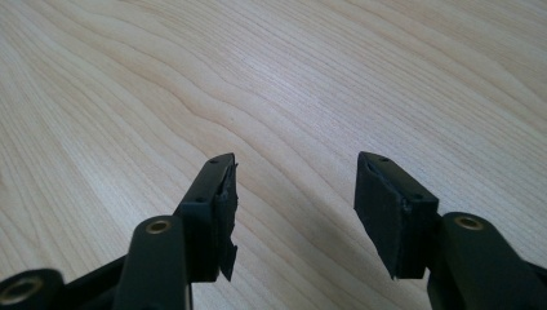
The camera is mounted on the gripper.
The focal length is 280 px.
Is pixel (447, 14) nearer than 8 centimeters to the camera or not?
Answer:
nope
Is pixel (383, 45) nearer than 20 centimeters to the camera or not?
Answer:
yep
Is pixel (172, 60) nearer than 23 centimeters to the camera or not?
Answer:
yep
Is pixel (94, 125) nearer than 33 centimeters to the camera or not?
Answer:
yep
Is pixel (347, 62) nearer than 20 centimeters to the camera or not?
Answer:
yep
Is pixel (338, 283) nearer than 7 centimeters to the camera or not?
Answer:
nope
